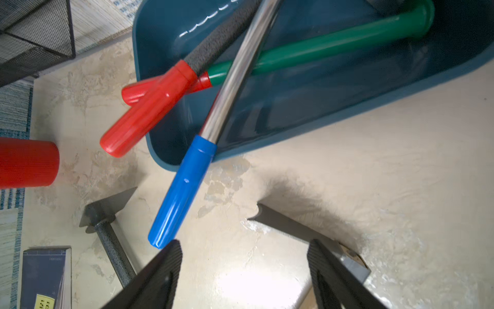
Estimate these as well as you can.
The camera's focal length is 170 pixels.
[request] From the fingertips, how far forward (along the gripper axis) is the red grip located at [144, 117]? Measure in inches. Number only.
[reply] 4.1
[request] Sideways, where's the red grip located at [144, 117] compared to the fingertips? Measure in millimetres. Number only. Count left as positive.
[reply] 100
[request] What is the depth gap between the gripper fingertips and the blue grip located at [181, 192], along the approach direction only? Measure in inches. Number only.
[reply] 2.9
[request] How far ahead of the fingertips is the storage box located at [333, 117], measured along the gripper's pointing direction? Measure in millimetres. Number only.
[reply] 86
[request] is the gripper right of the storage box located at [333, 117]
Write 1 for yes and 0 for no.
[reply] 0
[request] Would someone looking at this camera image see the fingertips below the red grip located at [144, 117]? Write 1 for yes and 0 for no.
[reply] 1
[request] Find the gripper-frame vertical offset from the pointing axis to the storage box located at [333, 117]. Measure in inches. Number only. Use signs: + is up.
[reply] 1.8
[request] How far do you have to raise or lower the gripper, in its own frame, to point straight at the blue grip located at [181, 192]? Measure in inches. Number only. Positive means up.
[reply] -0.8
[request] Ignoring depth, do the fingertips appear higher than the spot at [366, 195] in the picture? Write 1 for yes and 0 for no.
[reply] 0
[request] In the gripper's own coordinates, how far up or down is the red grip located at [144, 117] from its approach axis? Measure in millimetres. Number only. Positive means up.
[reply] 40
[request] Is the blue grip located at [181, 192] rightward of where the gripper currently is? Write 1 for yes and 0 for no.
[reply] 0
